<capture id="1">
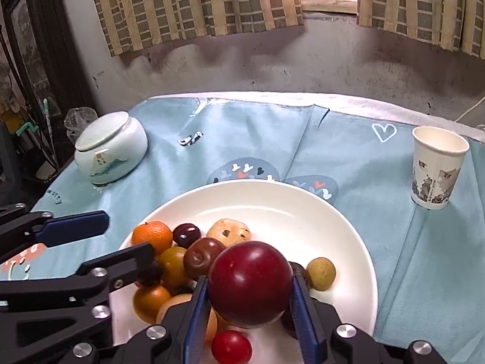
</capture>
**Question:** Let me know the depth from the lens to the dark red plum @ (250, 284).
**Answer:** 9.8 centimeters

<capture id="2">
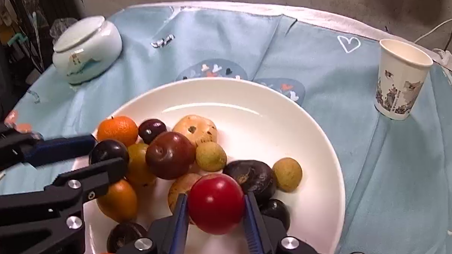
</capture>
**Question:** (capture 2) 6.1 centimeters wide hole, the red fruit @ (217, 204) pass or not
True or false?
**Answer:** True

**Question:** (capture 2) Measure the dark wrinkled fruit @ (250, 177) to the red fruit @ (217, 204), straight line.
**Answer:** 7.4 centimeters

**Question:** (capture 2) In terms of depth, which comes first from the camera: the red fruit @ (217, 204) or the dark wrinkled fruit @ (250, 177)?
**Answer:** The red fruit

